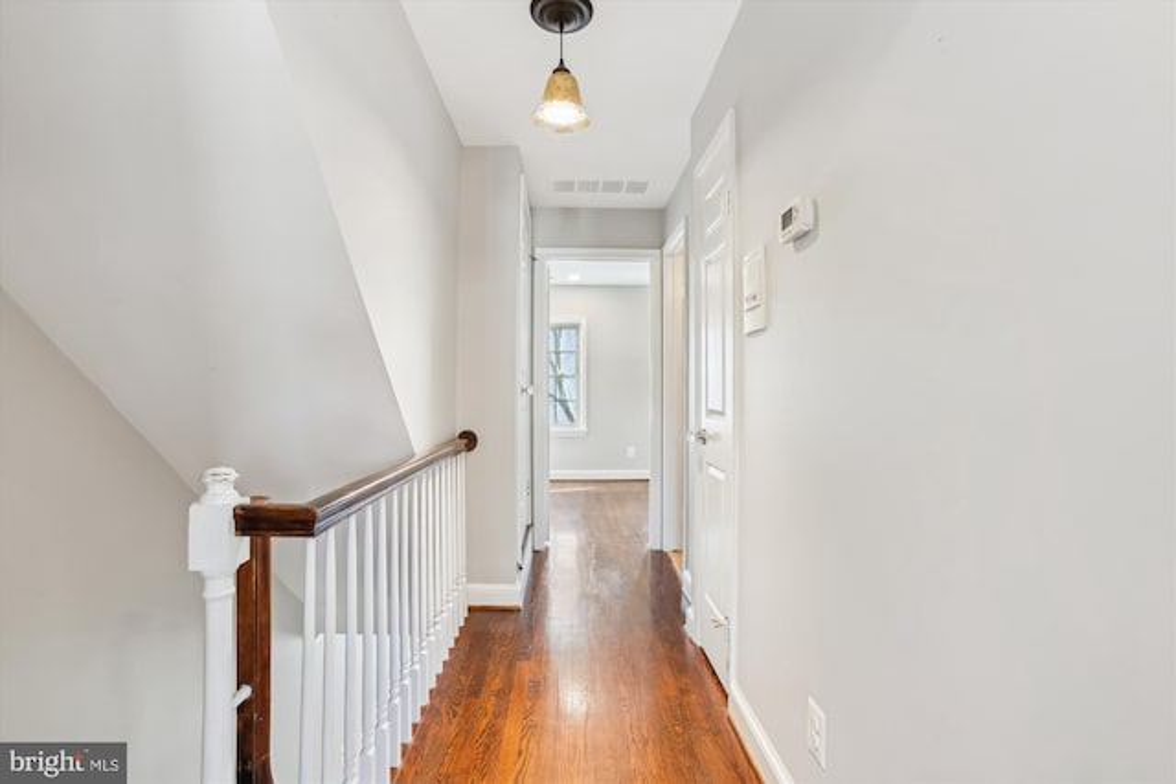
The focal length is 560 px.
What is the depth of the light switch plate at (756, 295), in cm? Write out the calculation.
Opposite edges: (754, 249), (756, 333)
True size ≈ 26.3 cm
Size in pixels = √((756 − 754)² + (333 − 249)²) = 84 px
Distance = focal length × true size ÷ size in pixels = 560 × 26.3 ÷ 84 = 175.3 cm
